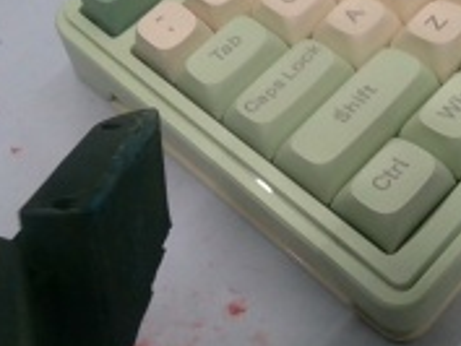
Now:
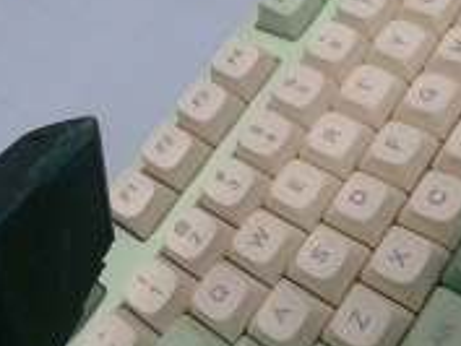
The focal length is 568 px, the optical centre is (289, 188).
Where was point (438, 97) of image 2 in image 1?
out of view
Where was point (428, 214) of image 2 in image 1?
out of view
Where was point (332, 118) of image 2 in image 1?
out of view
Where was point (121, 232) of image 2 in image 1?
out of view
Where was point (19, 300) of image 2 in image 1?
on the gripper
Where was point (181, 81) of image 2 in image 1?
out of view
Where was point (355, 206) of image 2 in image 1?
out of view
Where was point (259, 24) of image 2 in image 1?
out of view
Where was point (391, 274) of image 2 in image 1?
out of view
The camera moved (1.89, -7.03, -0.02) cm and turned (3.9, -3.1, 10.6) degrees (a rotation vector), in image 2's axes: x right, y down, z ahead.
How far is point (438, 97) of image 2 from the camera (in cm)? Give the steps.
Same point in image 1: out of view, so can't triangulate
Depth: about 16.2 cm
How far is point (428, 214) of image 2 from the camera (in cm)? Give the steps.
Same point in image 1: out of view, so can't triangulate
Depth: about 14.6 cm
